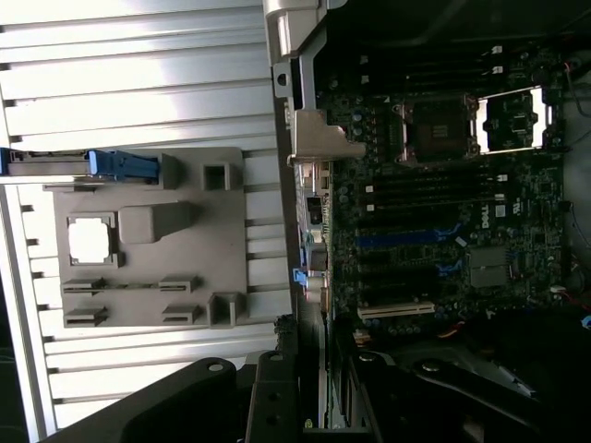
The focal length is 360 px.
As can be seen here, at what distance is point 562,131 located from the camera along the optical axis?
40.6cm

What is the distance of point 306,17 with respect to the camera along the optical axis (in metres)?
0.247

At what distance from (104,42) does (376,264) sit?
0.395m

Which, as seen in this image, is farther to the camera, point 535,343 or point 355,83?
point 355,83

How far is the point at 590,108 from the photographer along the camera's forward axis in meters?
0.418

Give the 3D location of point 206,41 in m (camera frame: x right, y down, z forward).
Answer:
(-0.098, -0.207, 0.403)

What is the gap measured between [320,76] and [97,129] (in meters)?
0.260

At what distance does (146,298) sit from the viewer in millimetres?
425

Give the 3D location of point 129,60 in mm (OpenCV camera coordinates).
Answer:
(-185, -186, 404)

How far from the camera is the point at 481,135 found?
1.289ft

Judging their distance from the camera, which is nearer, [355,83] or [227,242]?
[355,83]

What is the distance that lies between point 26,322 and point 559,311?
628mm

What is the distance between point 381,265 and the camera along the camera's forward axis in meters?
0.416

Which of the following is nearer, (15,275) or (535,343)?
(535,343)

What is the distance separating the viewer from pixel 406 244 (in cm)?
41.4

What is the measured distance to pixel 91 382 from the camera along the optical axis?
0.443 m

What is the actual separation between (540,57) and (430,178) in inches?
7.12

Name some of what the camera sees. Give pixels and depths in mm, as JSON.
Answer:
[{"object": "motherboard", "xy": [435, 185], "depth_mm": 406}]
